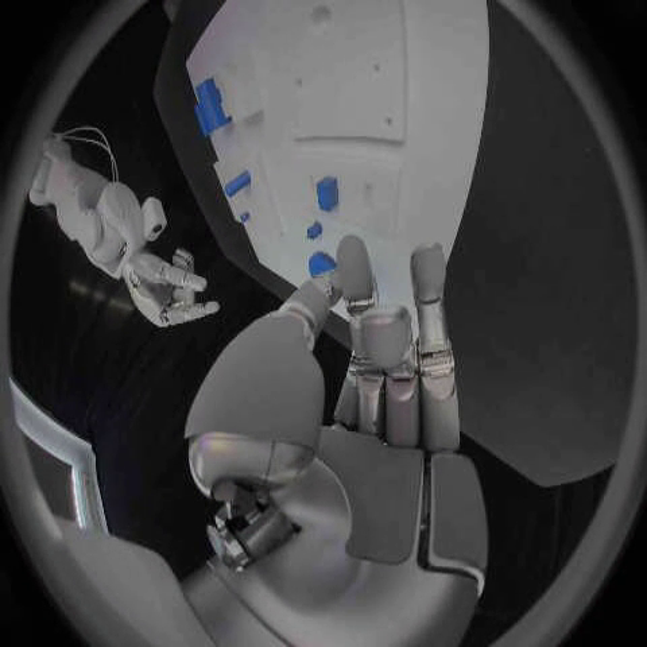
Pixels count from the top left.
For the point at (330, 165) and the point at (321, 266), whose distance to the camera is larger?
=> As for the point at (330, 165) and the point at (321, 266), the farther away is the point at (321, 266).
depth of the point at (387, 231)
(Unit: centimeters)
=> Measured from the camera, the point at (387, 231) is 16.2 centimetres away.
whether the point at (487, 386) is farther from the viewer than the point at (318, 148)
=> Yes
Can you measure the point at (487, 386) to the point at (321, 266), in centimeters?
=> The distance of the point at (487, 386) from the point at (321, 266) is about 27.9 centimetres.
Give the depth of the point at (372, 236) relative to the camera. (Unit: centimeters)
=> The distance from the camera to the point at (372, 236) comes out to 17.8 centimetres.
